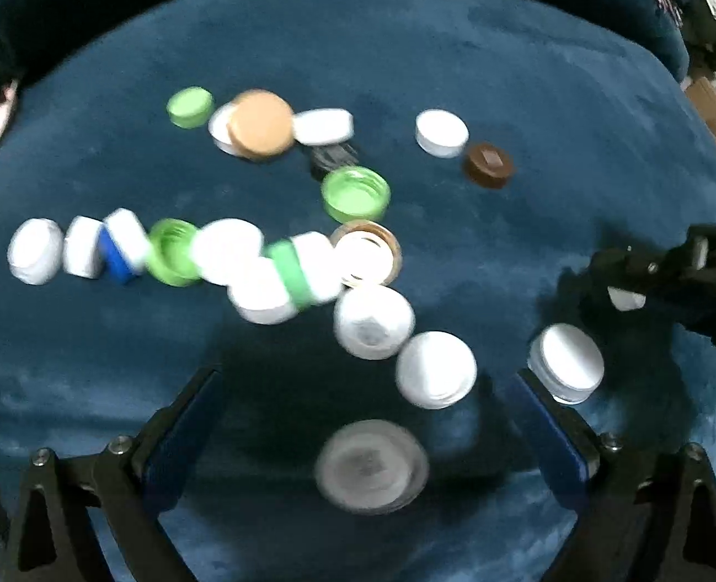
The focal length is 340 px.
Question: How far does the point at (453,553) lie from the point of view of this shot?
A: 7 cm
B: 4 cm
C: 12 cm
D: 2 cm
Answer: C

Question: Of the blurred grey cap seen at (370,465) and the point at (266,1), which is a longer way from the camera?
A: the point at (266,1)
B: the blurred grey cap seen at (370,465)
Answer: A

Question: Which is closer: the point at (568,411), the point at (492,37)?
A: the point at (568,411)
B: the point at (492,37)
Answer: A

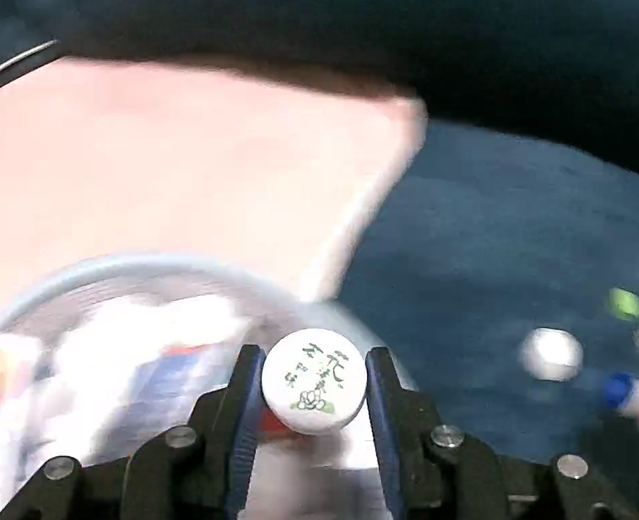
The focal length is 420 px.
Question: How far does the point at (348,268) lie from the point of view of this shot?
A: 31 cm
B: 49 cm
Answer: A

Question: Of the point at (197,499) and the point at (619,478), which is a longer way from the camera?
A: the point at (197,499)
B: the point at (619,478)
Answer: B

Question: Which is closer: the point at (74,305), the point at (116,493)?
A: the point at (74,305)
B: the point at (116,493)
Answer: B

